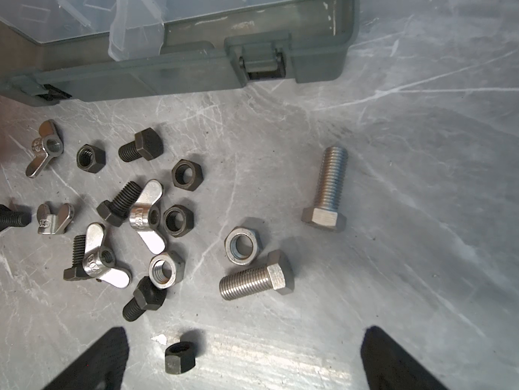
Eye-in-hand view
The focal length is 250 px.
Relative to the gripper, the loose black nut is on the left.
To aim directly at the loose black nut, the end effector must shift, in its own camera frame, down.
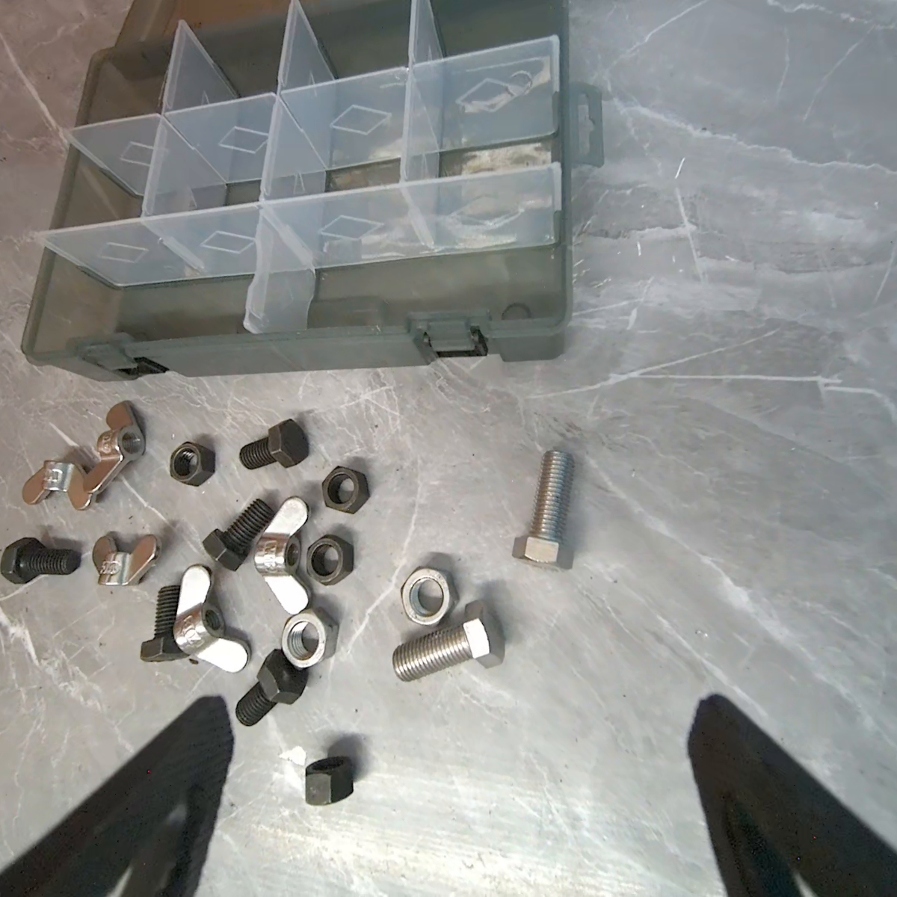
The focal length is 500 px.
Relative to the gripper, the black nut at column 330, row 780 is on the left.
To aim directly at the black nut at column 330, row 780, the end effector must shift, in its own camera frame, down.
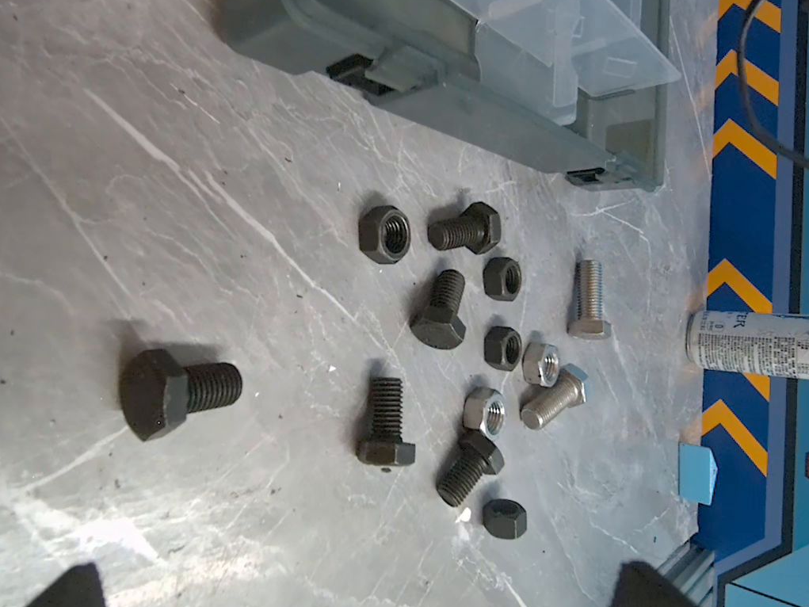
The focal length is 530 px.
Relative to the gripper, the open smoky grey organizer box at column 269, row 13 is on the left.
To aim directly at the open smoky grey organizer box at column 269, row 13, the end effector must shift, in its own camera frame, up.
